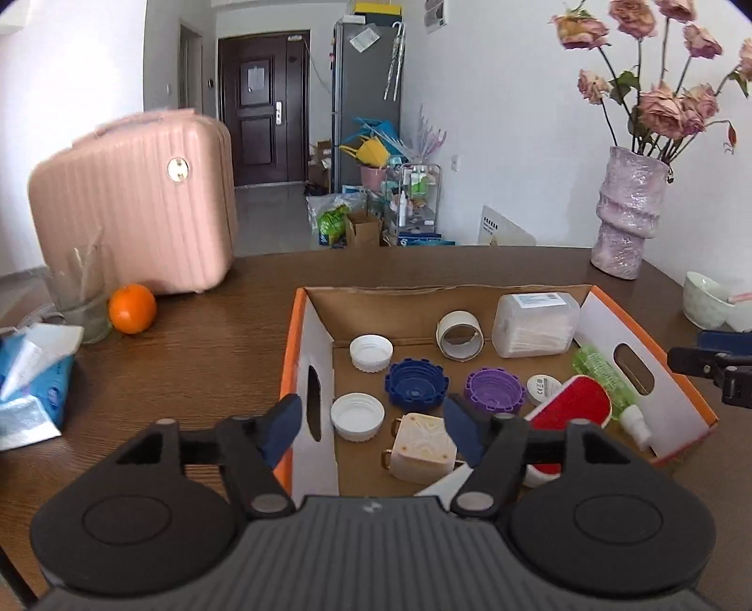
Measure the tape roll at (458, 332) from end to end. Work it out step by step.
Actual size ≈ 4.9 cm
Opposite edges: (451, 312), (467, 360)
Size in pixels = √((467 − 451)² + (360 − 312)²) = 51 px
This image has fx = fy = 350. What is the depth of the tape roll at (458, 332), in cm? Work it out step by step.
Depth = focal length × actual size / size in pixels = 350 × 4.9 / 51 = 33.6 cm
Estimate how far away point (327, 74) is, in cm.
354.1
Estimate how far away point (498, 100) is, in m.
1.203
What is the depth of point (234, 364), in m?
0.319
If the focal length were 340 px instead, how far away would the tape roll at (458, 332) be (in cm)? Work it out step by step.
Depth = focal length × actual size / size in pixels = 340 × 4.9 / 51 = 32.7 cm
